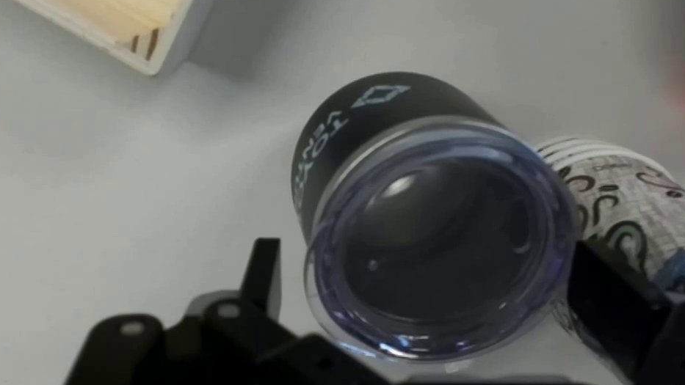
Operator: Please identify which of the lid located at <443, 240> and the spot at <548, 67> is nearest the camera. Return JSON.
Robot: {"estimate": "lid located at <443, 240>"}
